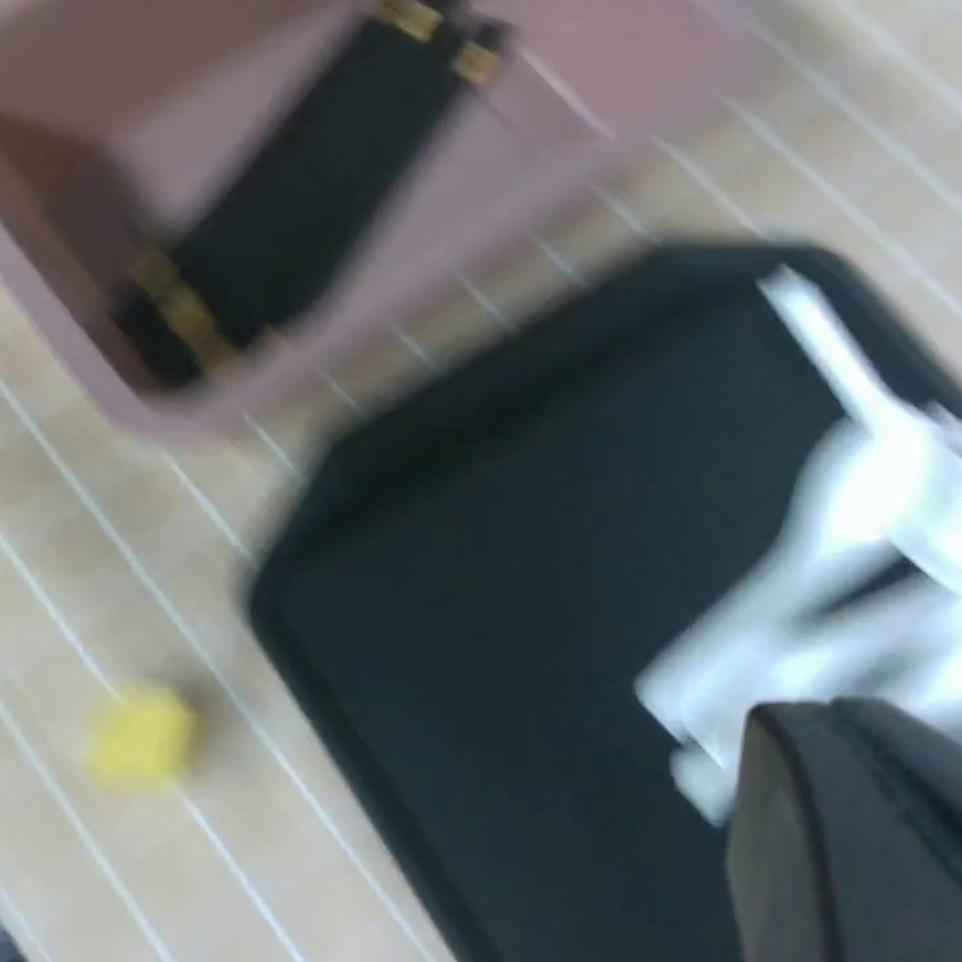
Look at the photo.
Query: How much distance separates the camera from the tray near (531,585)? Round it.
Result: 50cm.
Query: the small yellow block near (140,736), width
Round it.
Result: 4cm.
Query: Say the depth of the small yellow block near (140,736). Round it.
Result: 46cm.
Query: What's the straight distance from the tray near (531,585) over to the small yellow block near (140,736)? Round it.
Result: 17cm.
